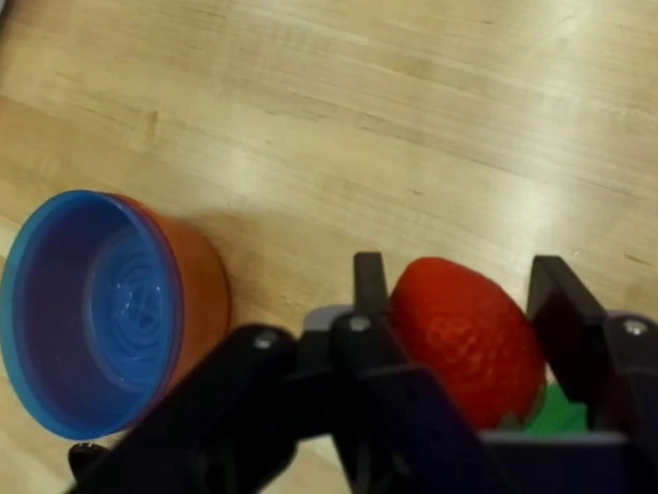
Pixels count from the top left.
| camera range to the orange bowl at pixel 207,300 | 30.2 cm |
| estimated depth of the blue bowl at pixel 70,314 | 34.9 cm |
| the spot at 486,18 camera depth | 26.4 cm |
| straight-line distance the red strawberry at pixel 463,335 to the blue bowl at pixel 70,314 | 27.2 cm |
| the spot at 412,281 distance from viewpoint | 16.2 cm |
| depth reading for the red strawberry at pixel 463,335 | 14.4 cm |
